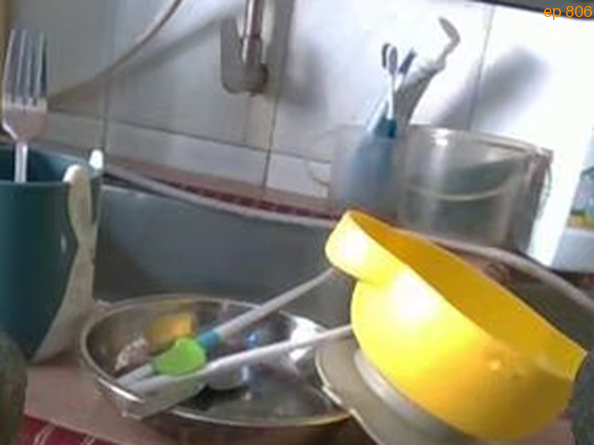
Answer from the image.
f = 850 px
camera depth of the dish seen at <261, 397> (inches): 15.5
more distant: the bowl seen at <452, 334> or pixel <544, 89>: pixel <544, 89>
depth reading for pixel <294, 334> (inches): 17.3
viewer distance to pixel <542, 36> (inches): 31.2
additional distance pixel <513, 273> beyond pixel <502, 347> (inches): 16.1
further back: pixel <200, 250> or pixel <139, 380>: pixel <200, 250>
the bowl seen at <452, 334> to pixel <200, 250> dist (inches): 20.5
